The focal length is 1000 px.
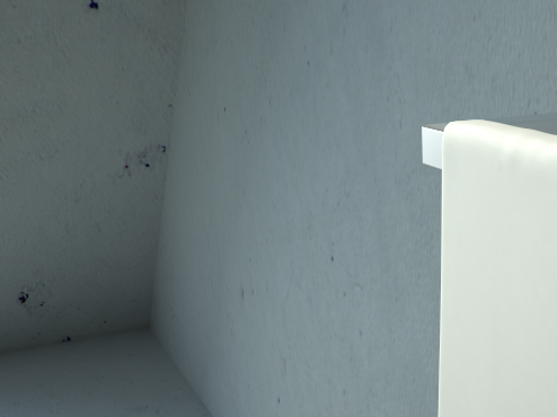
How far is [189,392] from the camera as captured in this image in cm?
251

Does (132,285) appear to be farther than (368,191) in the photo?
Yes

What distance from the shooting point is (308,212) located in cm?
158

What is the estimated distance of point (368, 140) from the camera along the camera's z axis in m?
1.32

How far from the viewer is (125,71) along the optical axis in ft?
7.39

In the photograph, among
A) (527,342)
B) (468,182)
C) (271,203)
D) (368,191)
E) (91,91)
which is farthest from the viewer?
(91,91)

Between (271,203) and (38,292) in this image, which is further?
(38,292)

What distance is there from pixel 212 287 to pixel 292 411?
1.68ft

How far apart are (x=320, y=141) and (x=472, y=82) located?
0.47 metres

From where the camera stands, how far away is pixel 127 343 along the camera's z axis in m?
2.89

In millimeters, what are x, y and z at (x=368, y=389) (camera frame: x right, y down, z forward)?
(128, 257, 1430)

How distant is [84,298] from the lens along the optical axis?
2.81m

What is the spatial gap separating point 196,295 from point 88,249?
43 cm

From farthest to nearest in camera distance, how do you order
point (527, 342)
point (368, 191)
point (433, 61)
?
point (368, 191)
point (433, 61)
point (527, 342)

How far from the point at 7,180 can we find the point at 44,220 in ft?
0.57

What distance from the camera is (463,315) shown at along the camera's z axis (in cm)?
69

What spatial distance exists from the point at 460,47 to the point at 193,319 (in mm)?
1503

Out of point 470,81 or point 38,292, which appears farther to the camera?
point 38,292

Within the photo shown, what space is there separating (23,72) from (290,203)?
810 millimetres

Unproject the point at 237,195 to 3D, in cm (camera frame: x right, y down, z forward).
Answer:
(-8, -3, 196)

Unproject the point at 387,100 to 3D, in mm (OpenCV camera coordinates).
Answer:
(137, -136, 1251)

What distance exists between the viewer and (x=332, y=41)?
140 cm

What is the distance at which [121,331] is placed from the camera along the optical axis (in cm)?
298
